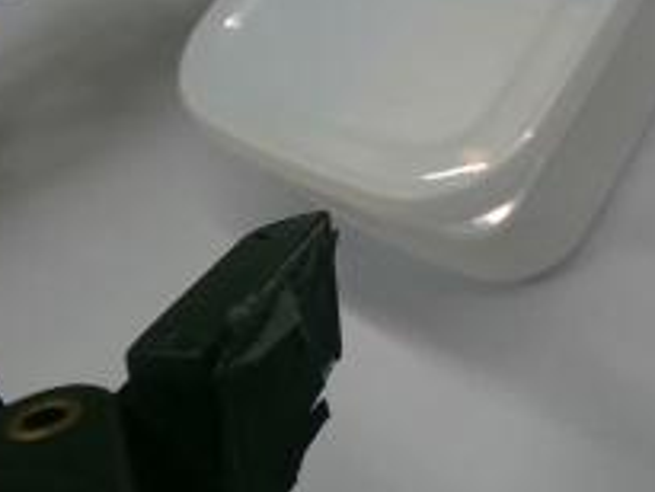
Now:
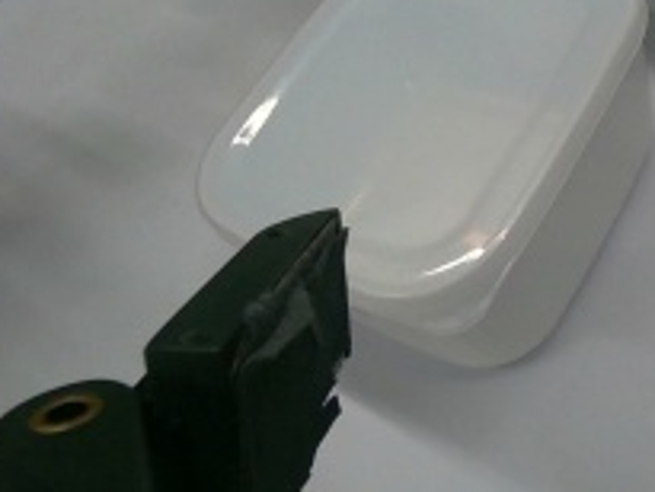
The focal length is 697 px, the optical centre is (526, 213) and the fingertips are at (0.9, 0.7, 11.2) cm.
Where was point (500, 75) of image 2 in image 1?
out of view
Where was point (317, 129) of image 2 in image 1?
[315, 12]
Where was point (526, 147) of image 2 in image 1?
[554, 35]
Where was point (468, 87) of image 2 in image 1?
out of view
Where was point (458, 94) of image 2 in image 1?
out of view
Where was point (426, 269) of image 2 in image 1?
[437, 171]
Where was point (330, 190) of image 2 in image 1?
[330, 84]
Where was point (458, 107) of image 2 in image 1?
out of view
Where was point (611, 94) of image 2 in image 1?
out of view
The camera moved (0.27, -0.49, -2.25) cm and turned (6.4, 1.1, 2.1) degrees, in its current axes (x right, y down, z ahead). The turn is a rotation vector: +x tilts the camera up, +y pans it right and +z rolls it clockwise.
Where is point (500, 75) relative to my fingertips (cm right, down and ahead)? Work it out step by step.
Same point in image 1: out of view, so can't triangulate
Depth by eye ≈ 19.4 cm
Right of the camera = (x − centre x) × depth / focal length = (500 − 526) × 19.4 / 697 = -0.7 cm
Down from the camera = (y − centre y) × depth / focal length = (75 − 213) × 19.4 / 697 = -3.8 cm
From the fingertips = (right, down, depth) − fingertips = (-0.7, -3.8, 19.4) − (0.9, 0.7, 11.2) = (-1.6, -4.5, 8.2) cm
Between the fingers? no
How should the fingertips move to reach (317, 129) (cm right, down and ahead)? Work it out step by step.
Same point in image 1: (315, 12)
Lens distortion: small
Without the rotation = (315, 12) rotated by (-6.4, -1.1, -2.1) degrees = (300, 101)
Disparity in y = 101 − 129 = -28 px
Pixels from centre = 101 − 213 = -112 px
Depth = (focal length × move down − pixels from centre × move ahead) / disparity = (697 × (-0.49) − (-112) × (-2.25)) / (-28) = (-341.53 − 252) / (-28) = -593.53 / (-28) = 21.2 cm
Right of the camera = (x − centre x) × depth / focal length = (317 − 526) × 21.2 / 697 = -6.4 cm
Down from the camera = (y − centre y) × depth / focal length = (129 − 213) × 21.2 / 697 = -2.6 cm
From the fingertips = (right, down, depth) − fingertips = (-6.4, -2.6, 21.2) − (0.9, 0.7, 11.2) = (-7.3, -3.3, 10.0) cm
Between the fingers? no
